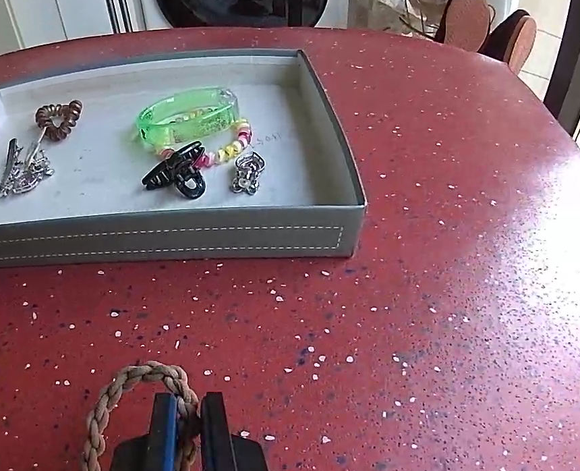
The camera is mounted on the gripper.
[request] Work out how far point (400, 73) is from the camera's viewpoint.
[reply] about 41.4 centimeters
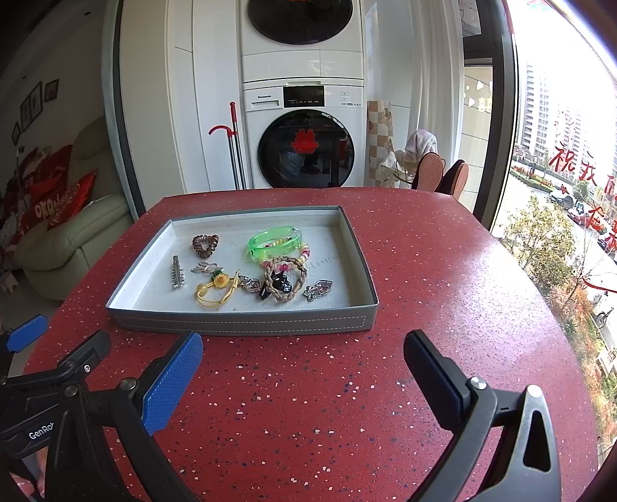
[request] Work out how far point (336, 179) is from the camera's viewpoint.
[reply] about 124.3 centimeters
